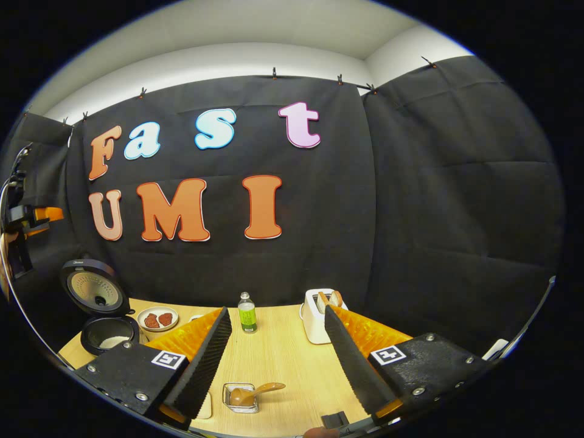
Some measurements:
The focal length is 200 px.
please estimate depth for the light wooden table at pixel (284, 359)
Report lengths in cm. No need to be exact. -> approx. 47cm
Which one's nearer, the surface at (208, 185) or the white cap at pixel (244, 295)? -> the white cap at pixel (244, 295)
If I'm looking through this camera, how far away is the surface at (382, 206)? Report lengths in cm. No need to be exact. -> approx. 89cm
I'd like the distance from the camera to the surface at (231, 184). Report lengths in cm. No need to be exact. -> approx. 79cm
What's the distance from my viewpoint to the surface at (402, 190)? Report lengths in cm. No need to be exact. -> approx. 77cm
The surface at (207, 286) — depth? Report lengths in cm. No need to be exact. -> approx. 82cm
How far off is the surface at (305, 227) from whoever took this picture? Report lengths in cm. No need to be exact. -> approx. 86cm
How far from the camera would you say the surface at (171, 132) is? Report lengths in cm. No need to be exact. -> approx. 71cm
